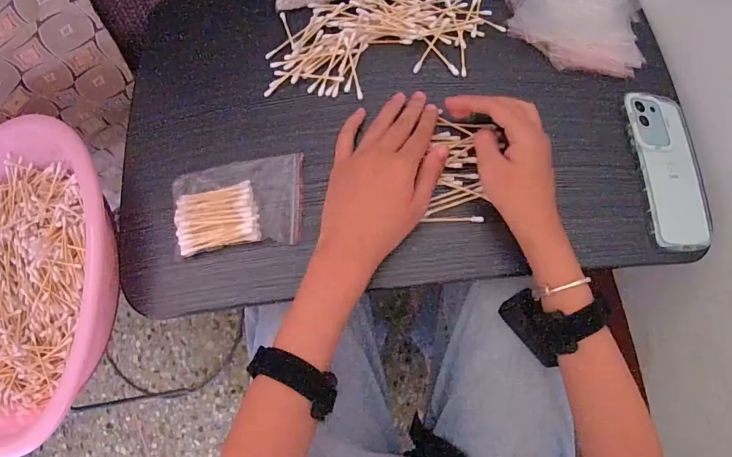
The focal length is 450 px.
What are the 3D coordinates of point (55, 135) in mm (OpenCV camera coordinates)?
(-319, -115, 374)

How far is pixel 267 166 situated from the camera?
0.37 m

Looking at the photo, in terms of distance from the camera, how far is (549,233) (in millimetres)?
326

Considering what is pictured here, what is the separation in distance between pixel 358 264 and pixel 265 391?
0.366 ft

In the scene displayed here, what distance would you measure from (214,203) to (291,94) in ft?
0.40

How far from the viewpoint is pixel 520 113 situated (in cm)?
34.8

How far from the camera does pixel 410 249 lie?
1.212 ft

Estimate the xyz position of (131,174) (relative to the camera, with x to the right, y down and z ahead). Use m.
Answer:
(-0.225, -0.063, 0.388)

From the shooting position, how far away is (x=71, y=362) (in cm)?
30.0

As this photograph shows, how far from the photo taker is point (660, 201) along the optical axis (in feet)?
1.19

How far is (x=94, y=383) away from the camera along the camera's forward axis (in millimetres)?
801

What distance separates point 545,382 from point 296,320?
0.781 ft

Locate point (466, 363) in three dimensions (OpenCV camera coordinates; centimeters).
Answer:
(9.7, 13.0, 41.1)

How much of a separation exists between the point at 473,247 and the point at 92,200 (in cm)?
33.3

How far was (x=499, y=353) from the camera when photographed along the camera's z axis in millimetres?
388

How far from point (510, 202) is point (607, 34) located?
259 mm

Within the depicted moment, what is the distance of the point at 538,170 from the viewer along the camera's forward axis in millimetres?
327
